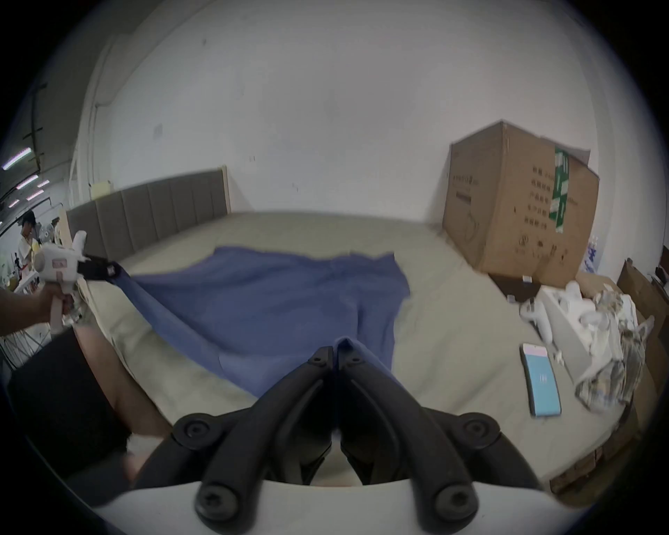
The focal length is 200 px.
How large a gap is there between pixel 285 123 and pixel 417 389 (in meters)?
1.424

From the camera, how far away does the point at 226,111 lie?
3.427 feet

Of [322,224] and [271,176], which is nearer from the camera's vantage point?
[322,224]

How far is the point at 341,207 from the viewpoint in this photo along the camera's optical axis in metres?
1.194

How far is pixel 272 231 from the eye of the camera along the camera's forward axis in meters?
0.870

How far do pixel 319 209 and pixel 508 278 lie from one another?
3.564ft

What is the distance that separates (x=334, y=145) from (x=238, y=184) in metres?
0.781

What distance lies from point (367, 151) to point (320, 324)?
1.036m

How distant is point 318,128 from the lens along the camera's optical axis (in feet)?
3.288

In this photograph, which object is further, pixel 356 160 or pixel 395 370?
pixel 356 160

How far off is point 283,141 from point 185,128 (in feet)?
3.632

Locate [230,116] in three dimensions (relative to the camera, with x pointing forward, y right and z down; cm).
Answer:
(106.0, -77.9, -113.3)

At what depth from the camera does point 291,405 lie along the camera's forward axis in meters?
0.061

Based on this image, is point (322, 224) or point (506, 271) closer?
point (506, 271)

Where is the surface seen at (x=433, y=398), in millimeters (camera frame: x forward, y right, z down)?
(211, 137, 179)

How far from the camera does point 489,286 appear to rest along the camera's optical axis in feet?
1.521

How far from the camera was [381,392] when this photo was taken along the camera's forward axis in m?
0.065

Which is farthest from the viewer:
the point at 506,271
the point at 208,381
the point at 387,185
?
the point at 387,185

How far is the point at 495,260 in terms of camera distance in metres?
0.507

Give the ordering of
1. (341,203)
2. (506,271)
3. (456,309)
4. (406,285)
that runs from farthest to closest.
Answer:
1. (341,203)
2. (506,271)
3. (406,285)
4. (456,309)

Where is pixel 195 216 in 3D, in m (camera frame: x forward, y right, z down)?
(1.064, -0.907, -0.339)

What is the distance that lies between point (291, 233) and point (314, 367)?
799 millimetres

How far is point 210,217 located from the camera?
3.908 ft
